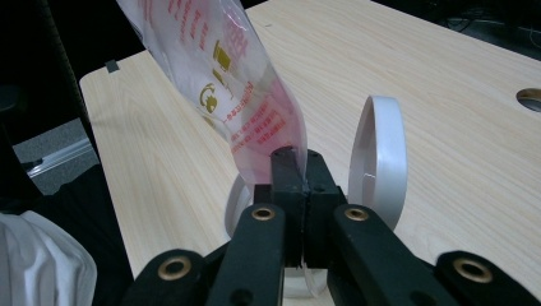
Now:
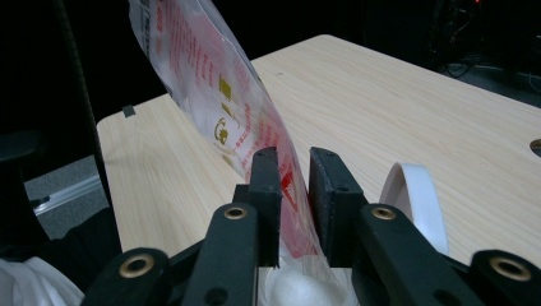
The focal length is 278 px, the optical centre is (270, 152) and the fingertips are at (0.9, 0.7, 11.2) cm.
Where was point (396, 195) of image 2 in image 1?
[369, 135]
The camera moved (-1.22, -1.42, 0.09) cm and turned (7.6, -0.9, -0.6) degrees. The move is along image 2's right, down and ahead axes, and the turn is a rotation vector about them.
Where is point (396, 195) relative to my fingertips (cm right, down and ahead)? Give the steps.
In image 1: (369, 135)
Lens distortion: small
Without the rotation = (369, 135) rotated by (-7.6, 0.9, 0.6) degrees = (374, 173)
Parallax in x = 374 − 396 = -22 px
Pixels from centre = 374 − 270 = 104 px
Depth = (focal length × move right − pixels from centre × move ahead) / parallax = (278 × (-1.22) − 104 × 0.09) / (-22) = (-339.16 − 9.36) / (-22) = -348.52 / (-22) = 15.8 cm
Right of the camera = (x − centre x) × depth / focal length = (396 − 270) × 15.8 / 278 = 7.2 cm
Down from the camera = (y − centre y) × depth / focal length = (195 − 152) × 15.8 / 278 = 2.4 cm
Offset = (right, down, depth) − fingertips = (7.2, 2.4, 15.8) − (0.9, 0.7, 11.2) = (6.3, 1.7, 4.6) cm
Is that point where the fingertips would close? no
